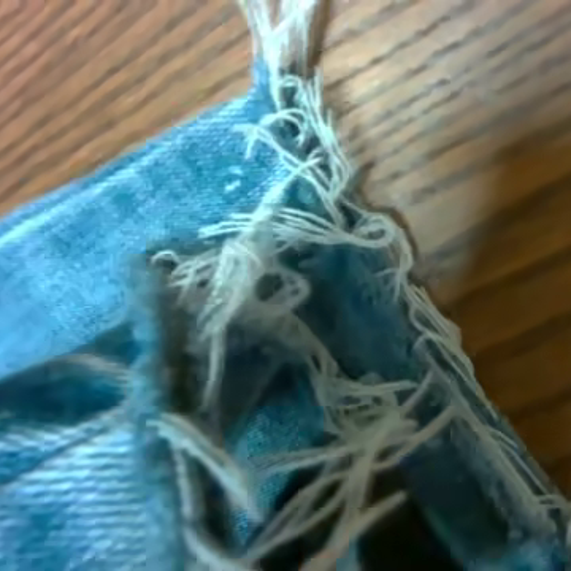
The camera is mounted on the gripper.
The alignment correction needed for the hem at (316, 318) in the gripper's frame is 0 cm left and 3 cm up.
